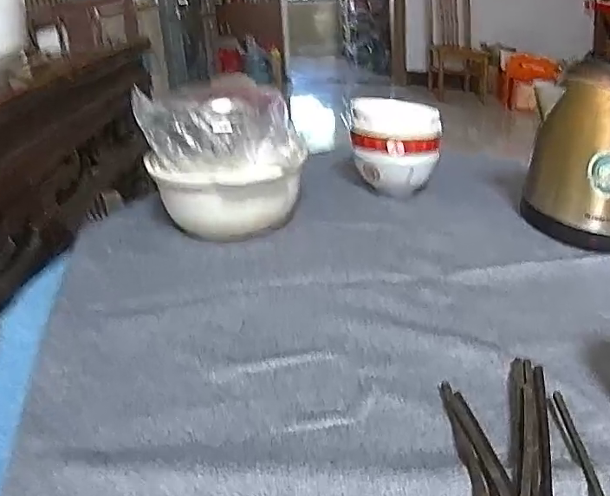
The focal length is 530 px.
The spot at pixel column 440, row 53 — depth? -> approx. 431.4 cm
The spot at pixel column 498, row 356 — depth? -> approx. 40.6 cm
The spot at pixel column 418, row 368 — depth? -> approx. 39.4 cm
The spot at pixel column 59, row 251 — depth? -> approx. 60.6 cm
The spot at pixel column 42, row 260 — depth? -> approx. 56.7 cm
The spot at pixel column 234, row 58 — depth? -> approx. 411.4 cm
